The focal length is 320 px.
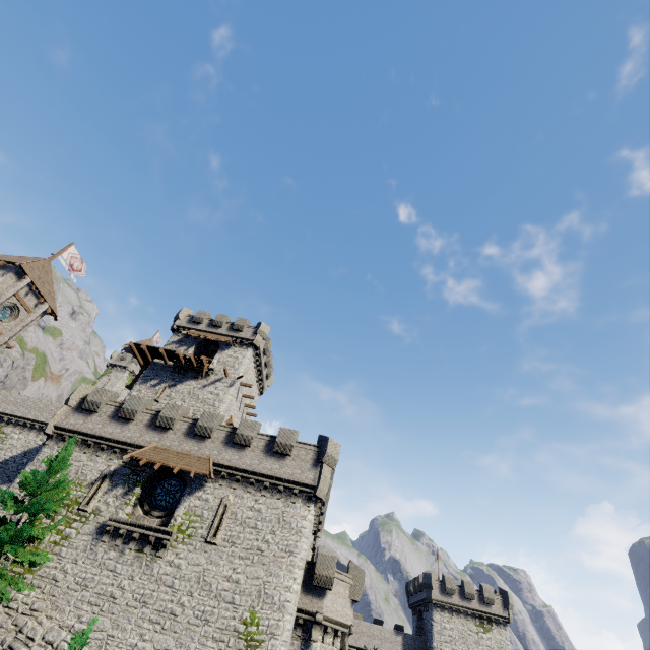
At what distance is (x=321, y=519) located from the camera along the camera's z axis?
32.6 m

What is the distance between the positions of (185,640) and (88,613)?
5374 mm

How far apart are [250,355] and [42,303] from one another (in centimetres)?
2256

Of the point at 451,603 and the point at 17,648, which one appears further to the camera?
the point at 451,603

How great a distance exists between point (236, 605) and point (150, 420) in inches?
526

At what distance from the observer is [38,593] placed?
689 inches

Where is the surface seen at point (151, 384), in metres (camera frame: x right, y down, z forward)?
(-17.78, 6.10, 33.38)

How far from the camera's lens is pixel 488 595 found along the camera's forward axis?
43.3 metres

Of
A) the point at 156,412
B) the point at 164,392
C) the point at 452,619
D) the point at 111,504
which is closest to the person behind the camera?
the point at 111,504

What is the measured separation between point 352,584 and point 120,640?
14354mm

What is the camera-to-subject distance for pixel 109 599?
1750 cm

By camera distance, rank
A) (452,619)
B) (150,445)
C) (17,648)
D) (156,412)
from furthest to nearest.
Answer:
(452,619) > (156,412) > (150,445) > (17,648)

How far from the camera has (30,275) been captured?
32812mm

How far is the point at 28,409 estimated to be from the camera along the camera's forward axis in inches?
1510

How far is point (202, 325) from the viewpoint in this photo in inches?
1535

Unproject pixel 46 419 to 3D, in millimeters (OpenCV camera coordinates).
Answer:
(-32248, 10984, 37594)

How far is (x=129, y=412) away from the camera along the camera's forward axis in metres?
24.3

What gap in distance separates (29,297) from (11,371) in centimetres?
6057

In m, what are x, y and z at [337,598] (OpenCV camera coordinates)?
(0.86, 18.63, 22.12)

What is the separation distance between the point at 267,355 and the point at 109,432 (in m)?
20.9

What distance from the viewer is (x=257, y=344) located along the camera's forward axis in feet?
124

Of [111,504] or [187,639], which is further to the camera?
[111,504]

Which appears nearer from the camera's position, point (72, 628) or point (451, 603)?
point (72, 628)
